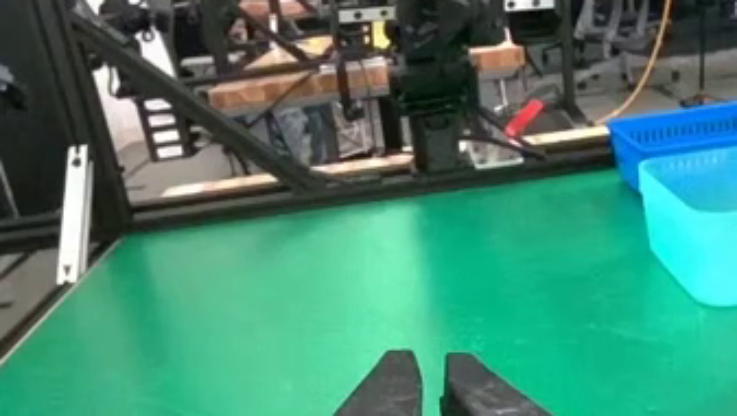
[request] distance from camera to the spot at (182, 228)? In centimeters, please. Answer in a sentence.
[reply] From the lens, the spot at (182, 228) is about 84 cm away.
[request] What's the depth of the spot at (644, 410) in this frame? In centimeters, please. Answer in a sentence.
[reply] The estimated depth of the spot at (644, 410) from the camera is 37 cm.
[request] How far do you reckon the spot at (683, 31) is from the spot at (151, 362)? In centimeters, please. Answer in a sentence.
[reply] The Euclidean distance from the spot at (683, 31) to the spot at (151, 362) measures 429 cm.
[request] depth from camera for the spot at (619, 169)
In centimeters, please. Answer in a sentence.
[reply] The z-distance from the camera to the spot at (619, 169) is 78 cm.
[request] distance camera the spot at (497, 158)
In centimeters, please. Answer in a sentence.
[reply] The distance between the lens and the spot at (497, 158) is 84 cm.
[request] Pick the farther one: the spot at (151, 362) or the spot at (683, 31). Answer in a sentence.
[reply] Of the spot at (151, 362) and the spot at (683, 31), the one farther from the camera is the spot at (683, 31).
